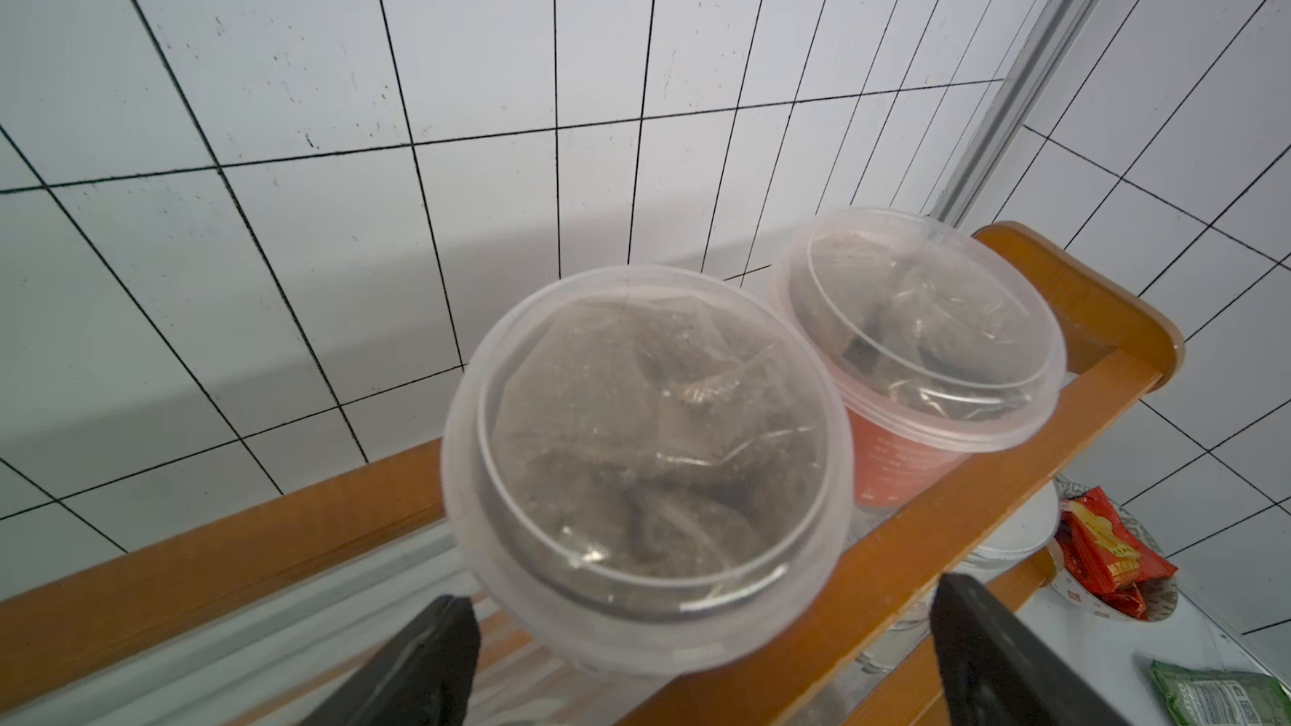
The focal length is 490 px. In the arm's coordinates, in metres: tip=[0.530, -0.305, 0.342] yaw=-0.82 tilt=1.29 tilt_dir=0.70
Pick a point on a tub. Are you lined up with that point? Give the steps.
Tub: at (645, 468)
Where the gripper would land if lowered straight down: (669, 608)
Error right in the image ≈ -0.008 m
Error up in the image ≈ 0.013 m
Image right, in the arm's axes = (cos(yaw), sin(yaw)) = (cos(-0.82), sin(-0.82)) = (0.682, -0.731)
Image up, in the arm's axes = (-sin(yaw), cos(yaw)) = (0.731, 0.682)
Move = error right × image right + error up × image up = -0.008 × (0.682, -0.731) + 0.013 × (0.731, 0.682) = (0.004, 0.015) m
New position = tip + move = (0.530, -0.305) + (0.004, 0.015) = (0.534, -0.290) m
Length of the move = √(0.004² + 0.015²) = 0.016 m
Lined up (within 0.02 m)? 0.016 < 0.02, so yes
